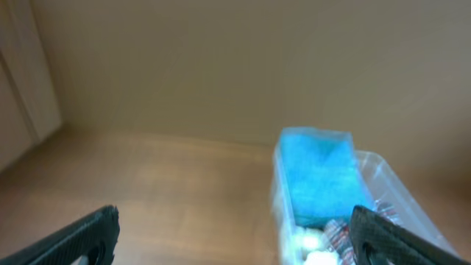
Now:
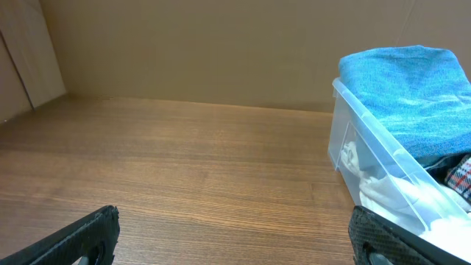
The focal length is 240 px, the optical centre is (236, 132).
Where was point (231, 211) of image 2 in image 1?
[200, 243]
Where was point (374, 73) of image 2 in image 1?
[301, 148]
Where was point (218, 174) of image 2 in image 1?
[193, 211]
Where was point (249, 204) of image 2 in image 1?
[213, 236]
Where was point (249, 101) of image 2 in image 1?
[218, 139]
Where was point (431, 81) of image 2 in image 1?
[336, 155]
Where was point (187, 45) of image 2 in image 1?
[169, 96]
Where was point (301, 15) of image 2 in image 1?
[259, 83]
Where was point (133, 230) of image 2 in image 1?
[136, 258]
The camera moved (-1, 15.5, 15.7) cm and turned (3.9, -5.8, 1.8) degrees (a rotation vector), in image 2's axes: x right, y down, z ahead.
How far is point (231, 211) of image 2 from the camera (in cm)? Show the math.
Same point in image 1: (200, 243)
Lens distortion: small
With the camera's turn undone = (200, 243) rotated by (-3.9, 5.8, -1.8) degrees = (228, 263)
Disparity in y = 263 - 211 = 52 px
Pixels from centre = 263 - 132 = 131 px
Depth = (focal length * move down - pixels from centre * move ahead) / disparity = (240 * 15.5 - 131 * 15.7) / 52 = (3720 - 2056.7) / 52 = 1663.3 / 52 = 32.0 cm
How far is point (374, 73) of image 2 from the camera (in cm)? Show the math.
Same point in image 1: (301, 148)
Lens distortion: small
With the camera's turn undone = (301, 148) rotated by (-3.9, 5.8, -1.8) degrees = (329, 163)
Disparity in y = 163 - 73 = 90 px
Pixels from centre = 163 - 132 = 31 px
Depth = (focal length * move down - pixels from centre * move ahead) / disparity = (240 * 15.5 - 31 * 15.7) / 90 = (3720 - 486.7) / 90 = 3233.3 / 90 = 35.9 cm
